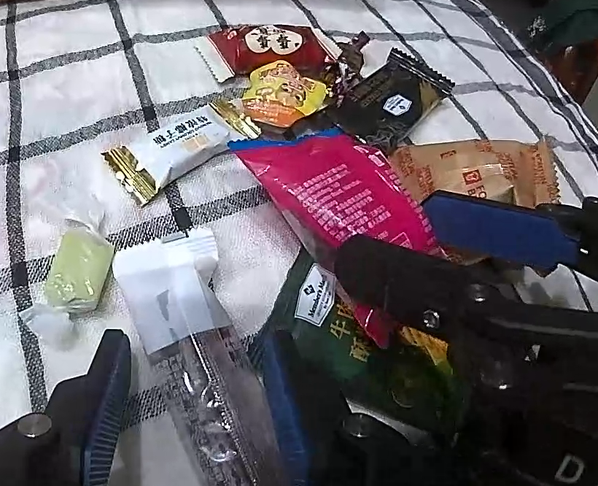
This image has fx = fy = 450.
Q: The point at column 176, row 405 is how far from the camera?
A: About 11.2 cm from the camera.
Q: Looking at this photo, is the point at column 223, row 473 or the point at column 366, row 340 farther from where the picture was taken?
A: The point at column 366, row 340 is the more distant one.
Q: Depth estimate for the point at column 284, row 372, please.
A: It's about 10.1 cm away.
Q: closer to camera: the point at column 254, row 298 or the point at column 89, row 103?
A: That would be the point at column 254, row 298.
